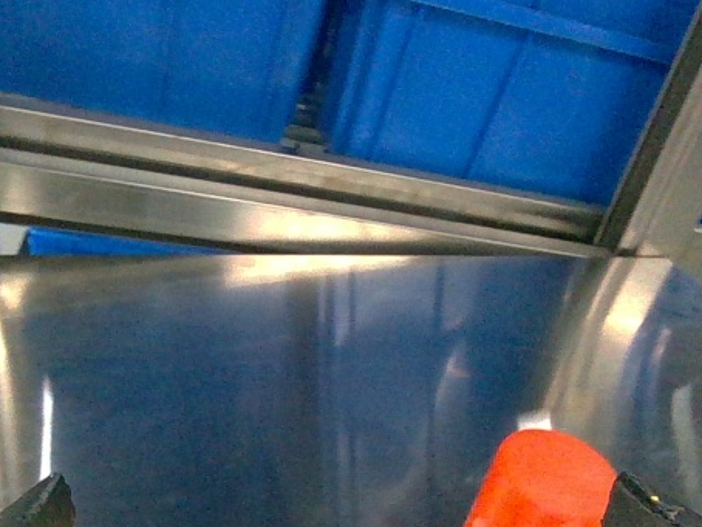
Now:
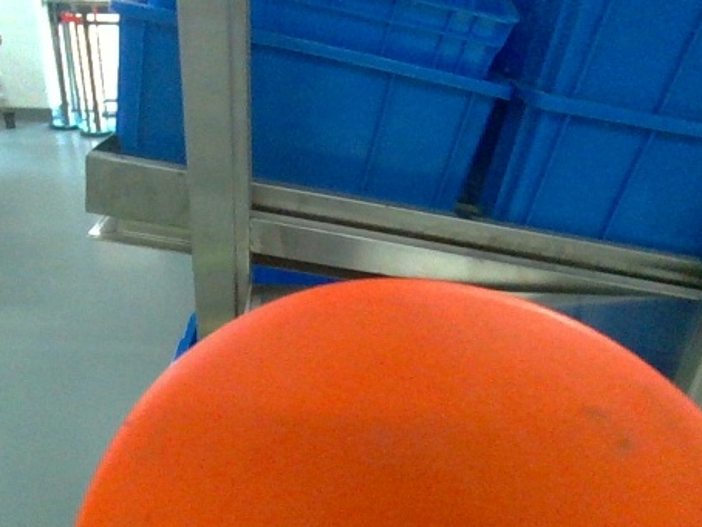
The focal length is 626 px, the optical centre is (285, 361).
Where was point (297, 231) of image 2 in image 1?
[41, 174]
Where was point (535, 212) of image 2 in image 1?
[384, 143]
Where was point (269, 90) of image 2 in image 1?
out of view
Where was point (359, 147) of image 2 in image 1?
[144, 47]
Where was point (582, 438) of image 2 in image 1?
moved
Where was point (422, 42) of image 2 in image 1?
out of view
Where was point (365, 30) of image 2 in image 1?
out of view
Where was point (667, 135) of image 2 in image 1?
[547, 39]
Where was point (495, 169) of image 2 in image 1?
[334, 82]
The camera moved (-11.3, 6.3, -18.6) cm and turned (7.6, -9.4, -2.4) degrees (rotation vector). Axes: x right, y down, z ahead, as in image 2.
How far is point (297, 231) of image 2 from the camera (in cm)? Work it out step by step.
Same point in image 1: (41, 174)
Lens distortion: small
Without the rotation = (41, 174) rotated by (-7.6, 9.4, 2.4) degrees = (164, 261)
Parallax in x = 164 - 297 = -133 px
Pixels from centre = 164 - 285 = -121 px
Depth = (focal length * move right - pixels from centre * move ahead) / parallax = (626 * (-11.3) - (-121) * (-18.6)) / (-133) = (-7073.8 - 2250.6) / (-133) = -9324.4 / (-133) = 70.1 cm
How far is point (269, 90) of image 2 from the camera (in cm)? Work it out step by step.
Same point in image 1: out of view, so can't triangulate
Depth by eye ≈ 74.9 cm
